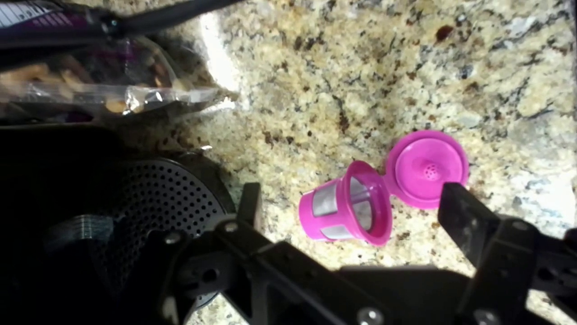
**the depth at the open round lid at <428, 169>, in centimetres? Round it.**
Around 21 centimetres.

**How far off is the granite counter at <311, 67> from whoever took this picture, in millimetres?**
Depth: 228 millimetres.

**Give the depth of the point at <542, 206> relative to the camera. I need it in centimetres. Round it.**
That's 21 centimetres.

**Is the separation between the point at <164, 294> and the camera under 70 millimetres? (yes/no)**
No

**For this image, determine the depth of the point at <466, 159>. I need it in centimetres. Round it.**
Maybe 20 centimetres.

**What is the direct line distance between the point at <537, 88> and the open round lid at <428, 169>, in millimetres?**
I'd say 80 millimetres.

